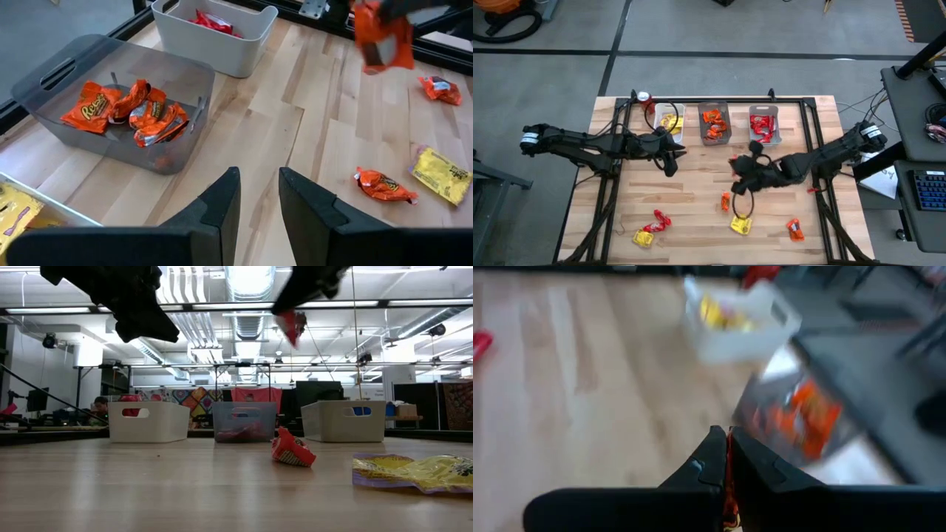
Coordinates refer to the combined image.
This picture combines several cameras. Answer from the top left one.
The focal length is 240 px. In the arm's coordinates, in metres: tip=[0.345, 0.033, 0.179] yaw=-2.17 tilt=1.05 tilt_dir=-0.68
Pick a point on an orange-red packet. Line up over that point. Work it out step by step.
Orange-red packet: at (383, 41)
Where the gripper would land: (225, 265)
Error right in the image ~ 0.112 m
Error up in the image ~ 0.134 m
Image right, in the arm's axes = (cos(yaw), sin(yaw)) = (cos(-2.17), sin(-2.17)) = (-0.564, -0.826)
Image up, in the arm's axes = (-sin(yaw), cos(yaw)) = (0.826, -0.564)
Move = error right * image right + error up * image up = 0.112 * (-0.564, -0.826) + 0.134 * (0.826, -0.564) = (0.048, -0.168) m
Goal = tip + move = (0.345, 0.033) + (0.048, -0.168) = (0.393, -0.135) m
Distance to move = sqrt(0.048**2 + (-0.168)**2) = 0.175 m
Lined up before the move (within 0.02 m)? 0.175 >= 0.02, so no
